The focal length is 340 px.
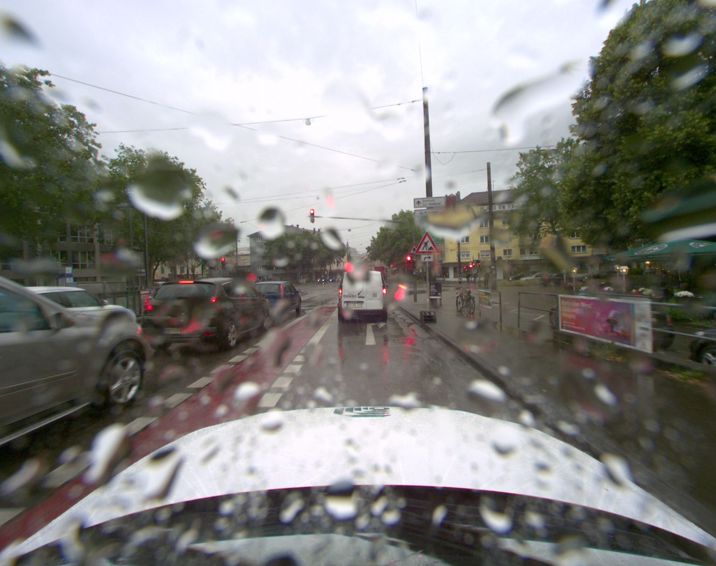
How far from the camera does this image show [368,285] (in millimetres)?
11512

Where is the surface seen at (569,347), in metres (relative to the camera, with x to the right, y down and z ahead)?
(4.38, 1.32, 7.10)

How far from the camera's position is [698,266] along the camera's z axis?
20.7 meters

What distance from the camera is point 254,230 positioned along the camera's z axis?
23.0m

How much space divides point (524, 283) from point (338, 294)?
115 feet

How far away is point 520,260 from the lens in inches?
2388

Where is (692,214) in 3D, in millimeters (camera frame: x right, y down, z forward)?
(20434, -4128, 20842)

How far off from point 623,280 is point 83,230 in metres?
62.6

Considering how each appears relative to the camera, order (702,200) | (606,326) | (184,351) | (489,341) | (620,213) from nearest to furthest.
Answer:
1. (606,326)
2. (184,351)
3. (489,341)
4. (702,200)
5. (620,213)

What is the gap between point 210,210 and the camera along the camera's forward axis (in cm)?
5567

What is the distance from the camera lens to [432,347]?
7.61m

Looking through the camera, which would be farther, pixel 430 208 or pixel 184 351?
pixel 430 208

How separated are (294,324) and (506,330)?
6630mm

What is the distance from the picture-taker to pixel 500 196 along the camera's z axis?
17891 mm

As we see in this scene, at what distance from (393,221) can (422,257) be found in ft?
27.7

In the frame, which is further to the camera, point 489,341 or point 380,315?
point 380,315

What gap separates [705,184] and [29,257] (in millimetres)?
71815

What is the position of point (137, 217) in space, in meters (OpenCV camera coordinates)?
(-28.94, -8.49, 44.46)

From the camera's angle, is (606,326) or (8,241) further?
(8,241)

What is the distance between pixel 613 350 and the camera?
6.02m

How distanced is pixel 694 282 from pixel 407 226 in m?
17.6

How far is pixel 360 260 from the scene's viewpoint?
1149 centimetres

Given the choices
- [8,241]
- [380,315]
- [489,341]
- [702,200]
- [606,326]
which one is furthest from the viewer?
[8,241]
